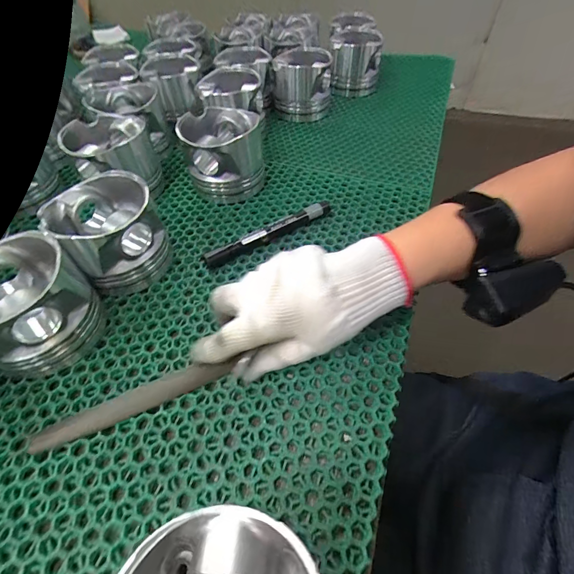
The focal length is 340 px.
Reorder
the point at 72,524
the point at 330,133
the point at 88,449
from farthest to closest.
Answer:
1. the point at 330,133
2. the point at 88,449
3. the point at 72,524

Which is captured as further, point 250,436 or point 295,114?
point 295,114

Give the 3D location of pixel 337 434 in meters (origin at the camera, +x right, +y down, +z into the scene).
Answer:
(0.035, 0.102, 0.232)

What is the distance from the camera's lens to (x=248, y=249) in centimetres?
33.1

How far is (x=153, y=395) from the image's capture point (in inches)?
9.74

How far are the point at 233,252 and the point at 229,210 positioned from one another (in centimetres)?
7.5

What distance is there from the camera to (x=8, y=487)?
8.47 inches

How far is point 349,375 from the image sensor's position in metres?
0.259

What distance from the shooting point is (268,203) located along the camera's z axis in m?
0.385

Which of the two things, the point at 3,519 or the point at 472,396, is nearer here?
the point at 3,519

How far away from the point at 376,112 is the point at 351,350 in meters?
0.416

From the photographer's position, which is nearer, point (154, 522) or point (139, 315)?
point (154, 522)

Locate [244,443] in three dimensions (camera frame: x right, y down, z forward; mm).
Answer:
(-29, 107, 230)

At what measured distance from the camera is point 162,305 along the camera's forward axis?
0.301 meters

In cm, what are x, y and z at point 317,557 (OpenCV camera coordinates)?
(1.8, 15.5, 19.2)

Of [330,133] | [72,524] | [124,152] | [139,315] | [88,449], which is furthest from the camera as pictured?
[330,133]

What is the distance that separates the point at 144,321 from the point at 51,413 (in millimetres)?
91

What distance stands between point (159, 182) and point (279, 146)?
17.1cm

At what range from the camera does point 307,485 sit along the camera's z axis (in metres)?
0.214

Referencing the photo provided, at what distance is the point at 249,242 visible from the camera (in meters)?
0.328

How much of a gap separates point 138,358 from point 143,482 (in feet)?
0.300

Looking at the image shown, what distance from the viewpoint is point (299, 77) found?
0.455 meters

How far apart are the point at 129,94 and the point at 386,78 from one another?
1.372ft
